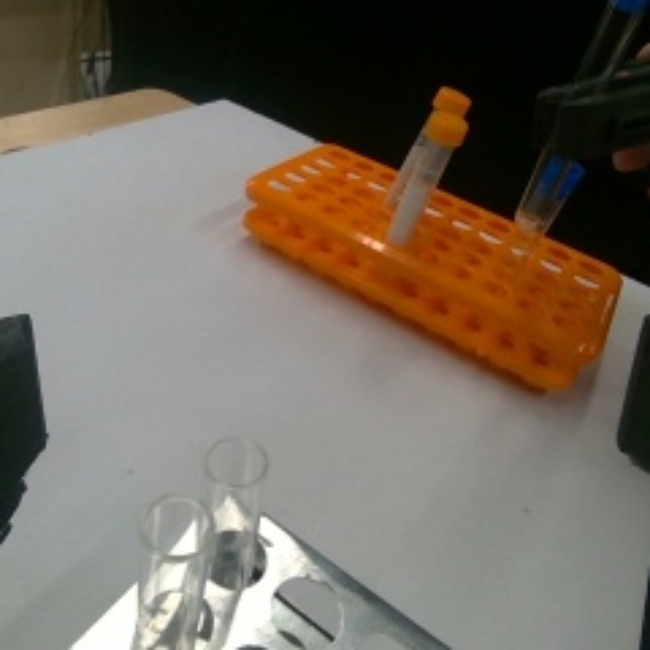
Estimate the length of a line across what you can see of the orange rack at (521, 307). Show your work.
Physical size ≈ 23.9 cm
Edges: (264, 174), (603, 343)
Size in pixels = √((603 − 264)² + (343 − 174)²) = 379 px
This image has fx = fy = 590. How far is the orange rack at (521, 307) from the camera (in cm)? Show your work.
Distance = focal length × physical size ÷ size in pixels = 590 × 23.9 ÷ 379 = 37.2 cm
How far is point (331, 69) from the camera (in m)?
1.237
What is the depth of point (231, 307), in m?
0.367
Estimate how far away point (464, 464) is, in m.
0.303
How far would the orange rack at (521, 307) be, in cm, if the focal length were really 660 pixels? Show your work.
Distance = focal length × physical size ÷ size in pixels = 660 × 23.9 ÷ 379 = 41.6 cm
